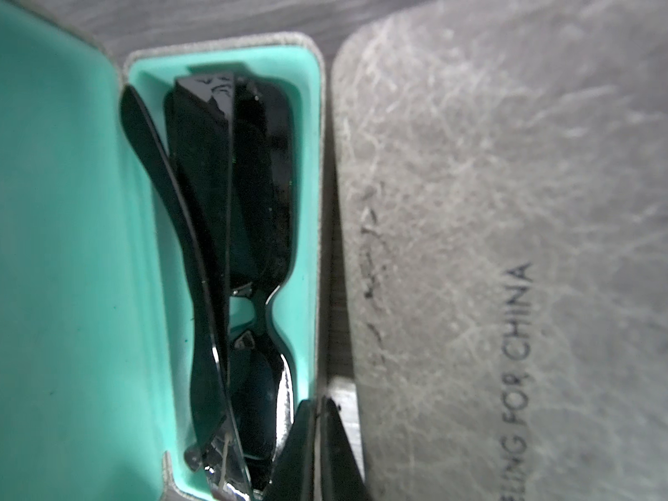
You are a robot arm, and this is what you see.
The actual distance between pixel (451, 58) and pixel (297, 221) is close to 58 millimeters.
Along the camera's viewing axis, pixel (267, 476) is 102 millimeters out.
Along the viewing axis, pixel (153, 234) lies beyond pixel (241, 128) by 26 millimeters.
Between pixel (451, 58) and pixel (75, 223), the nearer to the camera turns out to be pixel (451, 58).
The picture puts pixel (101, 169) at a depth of 106 millimeters.
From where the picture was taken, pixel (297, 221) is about 94 millimeters away.
